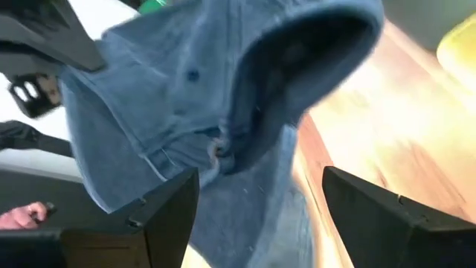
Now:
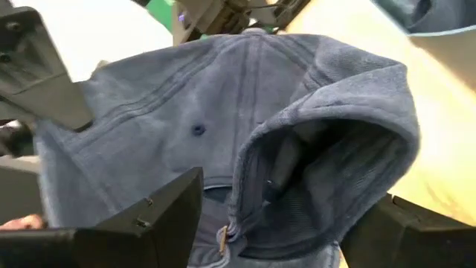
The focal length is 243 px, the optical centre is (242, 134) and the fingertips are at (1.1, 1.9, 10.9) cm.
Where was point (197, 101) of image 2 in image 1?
[191, 49]
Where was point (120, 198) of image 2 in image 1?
[132, 123]
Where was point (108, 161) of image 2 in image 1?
[120, 93]
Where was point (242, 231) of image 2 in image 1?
[231, 147]
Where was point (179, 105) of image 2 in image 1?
[178, 57]
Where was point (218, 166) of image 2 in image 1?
[209, 108]
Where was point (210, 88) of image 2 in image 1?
[201, 36]
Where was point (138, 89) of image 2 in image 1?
[144, 47]
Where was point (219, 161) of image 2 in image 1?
[213, 104]
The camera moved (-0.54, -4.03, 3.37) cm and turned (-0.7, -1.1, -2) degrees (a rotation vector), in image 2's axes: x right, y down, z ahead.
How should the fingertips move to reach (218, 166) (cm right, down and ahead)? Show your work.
In image 1: (209, 108)
Lens distortion: small
Corrected for the turn = (209, 108) rotated by (0.7, 1.1, 2) degrees = (215, 104)
Parallax in y = 104 - 166 = -62 px
Pixels from centre = 104 - 134 = -30 px
Depth = (focal length × move down - pixels from centre × move ahead) / parallax = (243 × (-4.03) - (-30) × 3.37) / (-62) = (-979.29 - (-101.1)) / (-62) = -878.19 / (-62) = 14.2 cm
Right of the camera = (x - centre x) × depth / focal length = (218 - 242) × 14.2 / 243 = -1.4 cm
Down from the camera = (y - centre y) × depth / focal length = (166 - 134) × 14.2 / 243 = 1.9 cm
From the fingertips = (right, down, depth) - fingertips = (-1.4, 1.9, 14.2) - (1.1, 1.9, 10.9) = (-2.5, 0.0, 3.3) cm
Would closing now pinch that exact spot? no
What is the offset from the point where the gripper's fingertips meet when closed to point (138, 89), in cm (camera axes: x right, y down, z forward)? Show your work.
In image 1: (144, 47)
Lens distortion: small
Corrected for the turn = (144, 47) rotated by (0.7, 1.1, 2) degrees = (152, 41)
Parallax in y = 41 - 89 = -48 px
Pixels from centre = 41 - 134 = -93 px
Depth = (focal length × move down - pixels from centre × move ahead) / parallax = (243 × (-4.03) - (-93) × 3.37) / (-48) = (-979.29 - (-313.41)) / (-48) = -665.88 / (-48) = 13.9 cm
Right of the camera = (x - centre x) × depth / focal length = (138 - 242) × 13.9 / 243 = -5.9 cm
Down from the camera = (y - centre y) × depth / focal length = (89 - 134) × 13.9 / 243 = -2.6 cm
From the fingertips = (right, down, depth) - fingertips = (-5.9, -2.6, 13.9) - (1.1, 1.9, 10.9) = (-7.0, -4.5, 3.0) cm
Would closing now pinch that exact spot? no
